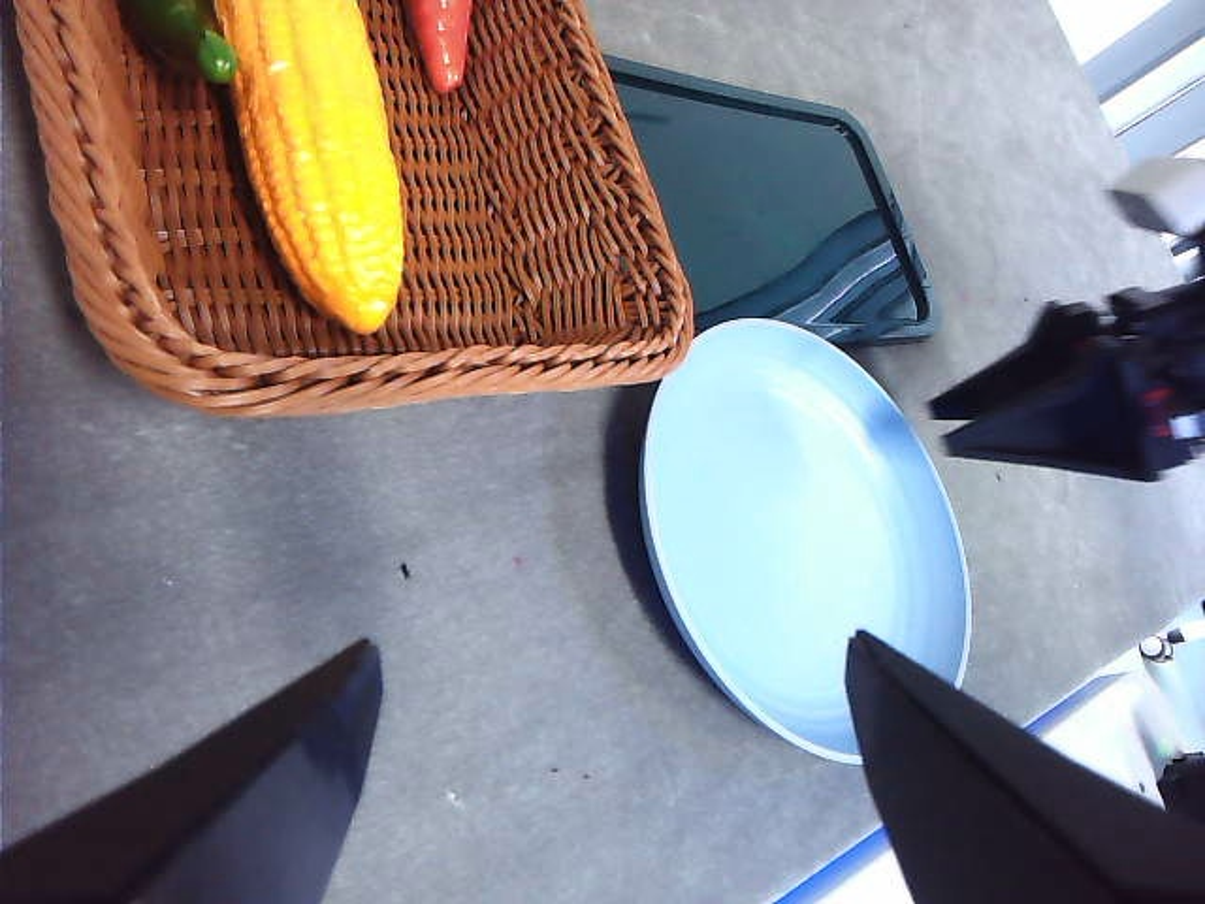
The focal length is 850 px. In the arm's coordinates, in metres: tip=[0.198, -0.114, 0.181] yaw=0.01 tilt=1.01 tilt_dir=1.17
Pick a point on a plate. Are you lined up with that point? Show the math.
Plate: pixel (812, 511)
Spot straight below the gripper: (305, 810)
Offset right in the picture ≈ 0.217 m
Offset up in the picture ≈ 0.151 m
Picture right, in the arm's axes = (cos(yaw), sin(yaw)) = (cos(0.01), sin(0.01)) = (1.000, 0.010)
Picture up, in the arm's axes = (-sin(yaw), cos(yaw)) = (-0.010, 1.000)
Move = offset right * picture right + offset up * picture up = 0.217 * (1.000, 0.010) + 0.151 * (-0.010, 1.000) = (0.215, 0.153) m
Goal = tip + move = (0.198, -0.114) + (0.215, 0.153) = (0.413, 0.039) m
Distance to move = sqrt(0.215^2 + 0.153^2) = 0.264 m
Lined up (within 0.02 m)? 0.264 >= 0.02, so no
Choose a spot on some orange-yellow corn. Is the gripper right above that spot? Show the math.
Orange-yellow corn: pixel (322, 159)
Spot straight below the gripper: (305, 810)
Offset right in the picture ≈ -0.044 m
Offset up in the picture ≈ 0.172 m
Picture right, in the arm's axes = (cos(yaw), sin(yaw)) = (cos(0.01), sin(0.01)) = (1.000, 0.010)
Picture up, in the arm's axes = (-sin(yaw), cos(yaw)) = (-0.010, 1.000)
Move = offset right * picture right + offset up * picture up = -0.044 * (1.000, 0.010) + 0.172 * (-0.010, 1.000) = (-0.046, 0.172) m
Goal = tip + move = (0.198, -0.114) + (-0.046, 0.172) = (0.152, 0.058) m
Distance to move = sqrt((-0.046)^2 + 0.172^2) = 0.178 m
Lined up (within 0.02 m)? 0.178 >= 0.02, so no
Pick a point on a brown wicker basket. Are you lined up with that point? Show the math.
Brown wicker basket: pixel (471, 281)
Spot straight below the gripper: (305, 810)
Offset right in the picture ≈ 0.024 m
Offset up in the picture ≈ 0.193 m
Picture right, in the arm's axes = (cos(yaw), sin(yaw)) = (cos(0.01), sin(0.01)) = (1.000, 0.010)
Picture up, in the arm's axes = (-sin(yaw), cos(yaw)) = (-0.010, 1.000)
Move = offset right * picture right + offset up * picture up = 0.024 * (1.000, 0.010) + 0.193 * (-0.010, 1.000) = (0.022, 0.193) m
Goal = tip + move = (0.198, -0.114) + (0.022, 0.193) = (0.220, 0.079) m
Distance to move = sqrt(0.022^2 + 0.193^2) = 0.194 m
Lined up (within 0.02 m)? 0.194 >= 0.02, so no
